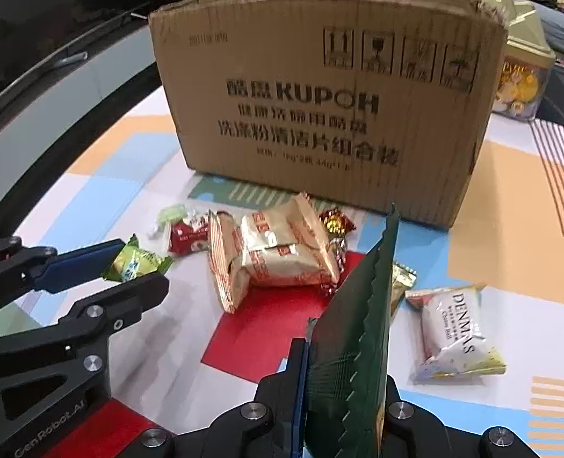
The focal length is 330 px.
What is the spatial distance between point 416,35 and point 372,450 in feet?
0.552

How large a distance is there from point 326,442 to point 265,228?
13.1cm

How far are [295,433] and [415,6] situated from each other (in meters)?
0.175

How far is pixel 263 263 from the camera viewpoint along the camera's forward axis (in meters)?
0.180

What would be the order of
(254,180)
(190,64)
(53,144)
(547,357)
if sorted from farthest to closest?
(53,144)
(254,180)
(190,64)
(547,357)

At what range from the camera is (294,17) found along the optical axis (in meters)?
0.154

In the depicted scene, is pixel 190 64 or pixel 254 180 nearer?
pixel 190 64

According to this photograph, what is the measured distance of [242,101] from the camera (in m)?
0.214

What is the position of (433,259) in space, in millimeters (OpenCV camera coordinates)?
(102, 19, 207)

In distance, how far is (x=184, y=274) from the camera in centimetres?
22.8

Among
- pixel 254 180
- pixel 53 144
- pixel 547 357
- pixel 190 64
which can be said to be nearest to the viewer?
pixel 547 357

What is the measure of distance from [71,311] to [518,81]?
17.63 inches

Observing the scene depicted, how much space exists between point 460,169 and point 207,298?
0.180 m

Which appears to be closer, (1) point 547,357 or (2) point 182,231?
(1) point 547,357

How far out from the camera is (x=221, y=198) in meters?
0.276

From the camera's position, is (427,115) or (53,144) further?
(53,144)

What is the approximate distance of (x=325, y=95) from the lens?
183mm

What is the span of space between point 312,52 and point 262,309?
155 millimetres

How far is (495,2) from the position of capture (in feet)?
0.816

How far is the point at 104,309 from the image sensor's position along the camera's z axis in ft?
0.379

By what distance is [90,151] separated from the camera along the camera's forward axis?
389mm

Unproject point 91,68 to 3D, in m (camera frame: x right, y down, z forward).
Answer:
(-0.788, -0.653, 1.065)

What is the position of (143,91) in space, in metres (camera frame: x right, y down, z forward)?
(-0.681, -0.667, 1.402)
